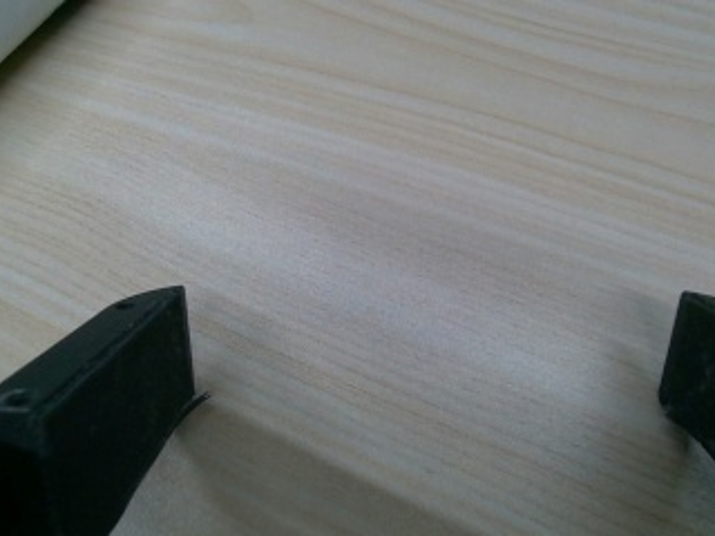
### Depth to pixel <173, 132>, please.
~12.9 centimeters

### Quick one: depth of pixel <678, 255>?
~10.8 centimeters

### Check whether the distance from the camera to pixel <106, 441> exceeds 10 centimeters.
no

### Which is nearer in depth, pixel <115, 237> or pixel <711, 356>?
pixel <711, 356>

